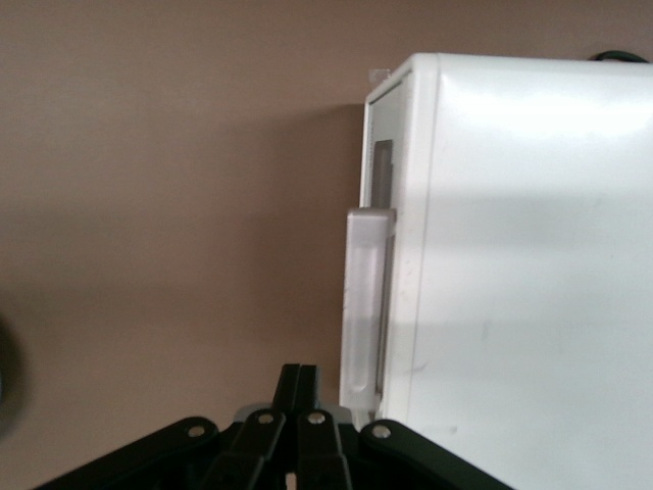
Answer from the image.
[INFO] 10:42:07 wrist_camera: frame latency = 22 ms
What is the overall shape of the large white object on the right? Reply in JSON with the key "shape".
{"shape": "box"}
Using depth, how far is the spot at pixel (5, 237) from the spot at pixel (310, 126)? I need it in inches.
13.1 inches
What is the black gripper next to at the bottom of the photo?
The black gripper is next to the lower part of a white box-like object.
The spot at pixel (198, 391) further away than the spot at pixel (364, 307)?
yes
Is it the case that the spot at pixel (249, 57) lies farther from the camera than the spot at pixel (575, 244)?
yes
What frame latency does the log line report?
The log line reports a frame latency of 22 ms.
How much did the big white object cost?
Can't tell from the photo.
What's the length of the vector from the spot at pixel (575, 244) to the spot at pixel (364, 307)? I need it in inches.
4.9 inches
